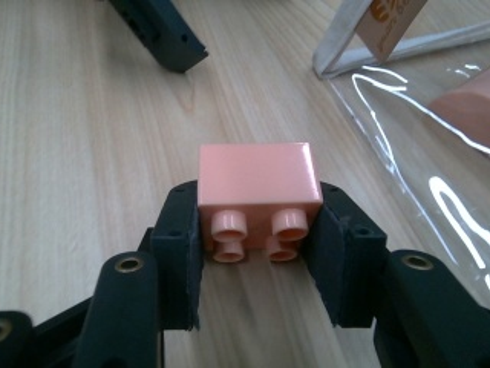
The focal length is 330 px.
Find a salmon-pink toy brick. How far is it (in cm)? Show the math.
Pixel: (259, 189)
Edges: (198, 204), (322, 201)
Size in the image = sqrt((322 - 198)^2 + (204 - 201)^2) = 124 px
Real size ≈ 3.0 cm
Depth = focal length * real size / size in the image = 330 * 3.0 / 124 = 8.0 cm
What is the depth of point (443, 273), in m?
0.063
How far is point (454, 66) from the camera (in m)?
0.154
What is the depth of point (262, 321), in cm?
9.8
